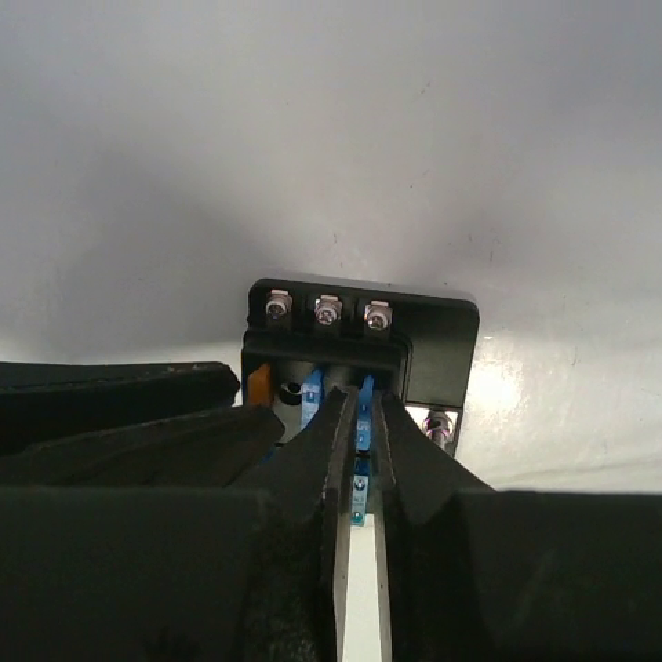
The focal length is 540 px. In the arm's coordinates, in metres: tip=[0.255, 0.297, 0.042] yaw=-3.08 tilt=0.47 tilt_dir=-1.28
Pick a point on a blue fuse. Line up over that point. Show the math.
Blue fuse: at (312, 386)
Going straight down, the gripper lands at: (358, 381)
Offset right in the image ≈ -0.013 m
Offset up in the image ≈ 0.001 m
Image right, in the arm's axes = (cos(yaw), sin(yaw)) = (cos(-3.08), sin(-3.08)) = (-0.998, -0.062)
Image up, in the arm's axes = (-sin(yaw), cos(yaw)) = (0.062, -0.998)
Move = offset right × image right + offset up × image up = -0.013 × (-0.998, -0.062) + 0.001 × (0.062, -0.998) = (0.013, 0.000) m
New position = tip + move = (0.255, 0.297) + (0.013, 0.000) = (0.268, 0.297) m
Length of the move = √(0.013² + 0.000²) = 0.013 m
Lined up before the move (within 0.02 m)? 0.013 < 0.02, so yes
